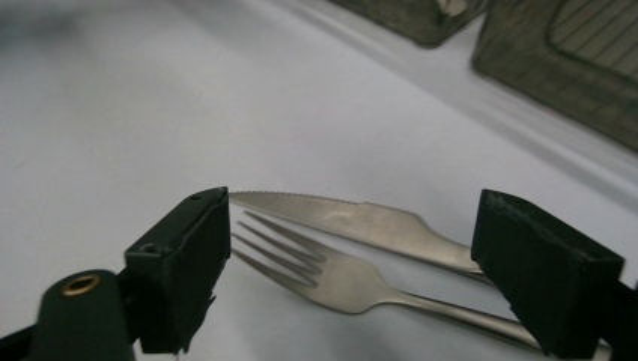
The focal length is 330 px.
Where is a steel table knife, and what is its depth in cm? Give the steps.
Pixel: (361, 221)
Edge pixels: (358, 241), (370, 203)
Apparent span = √((370 - 358)² + (241 - 203)²) = 40 px
Actual span ≈ 1.9 cm
Distance = focal length · actual span / apparent span = 330 · 1.9 / 40 = 15.7 cm
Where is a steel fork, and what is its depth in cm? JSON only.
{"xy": [339, 277], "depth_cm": 13.5}
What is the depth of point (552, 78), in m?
0.16
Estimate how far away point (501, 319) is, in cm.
11.8
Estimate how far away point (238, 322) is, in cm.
13.0
